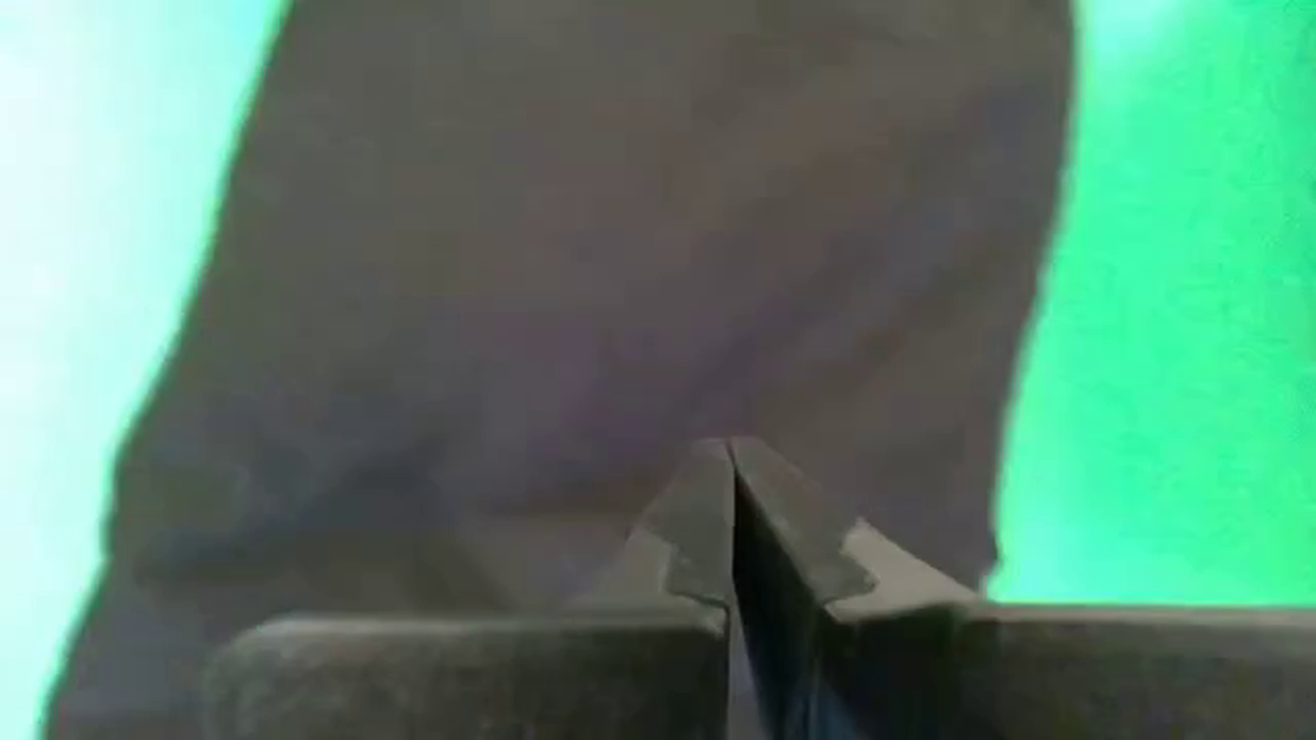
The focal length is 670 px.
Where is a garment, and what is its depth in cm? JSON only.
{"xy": [619, 229], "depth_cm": 17.2}
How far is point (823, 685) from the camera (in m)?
0.06
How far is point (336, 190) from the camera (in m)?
0.16
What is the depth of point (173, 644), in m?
0.14
